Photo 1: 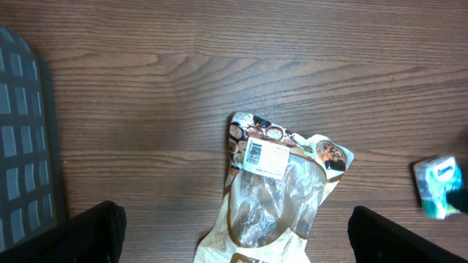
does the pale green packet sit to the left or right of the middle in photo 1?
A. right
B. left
A. right
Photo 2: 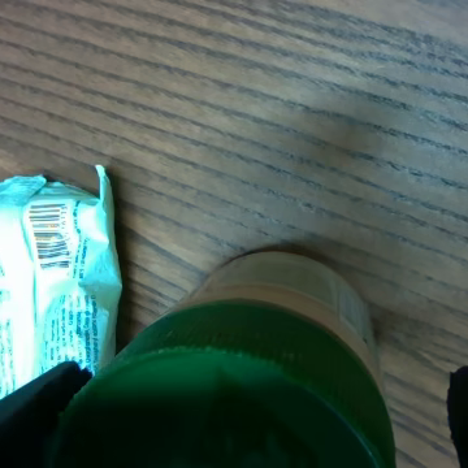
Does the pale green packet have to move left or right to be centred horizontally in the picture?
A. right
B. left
A. right
